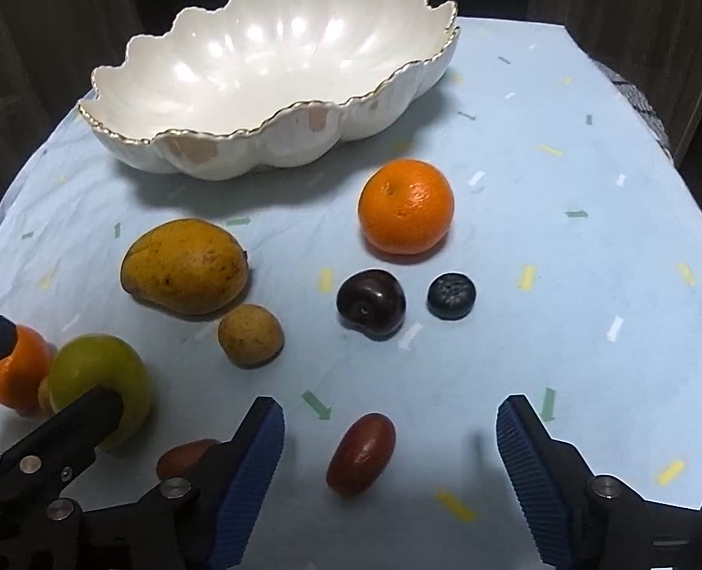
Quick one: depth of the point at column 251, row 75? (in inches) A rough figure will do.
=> 13 inches
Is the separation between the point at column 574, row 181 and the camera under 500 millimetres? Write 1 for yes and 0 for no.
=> 1
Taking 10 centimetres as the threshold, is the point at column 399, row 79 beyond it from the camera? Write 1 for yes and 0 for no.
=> 1
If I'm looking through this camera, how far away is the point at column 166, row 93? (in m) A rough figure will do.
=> 0.32 metres
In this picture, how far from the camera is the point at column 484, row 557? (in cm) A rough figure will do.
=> 12 centimetres
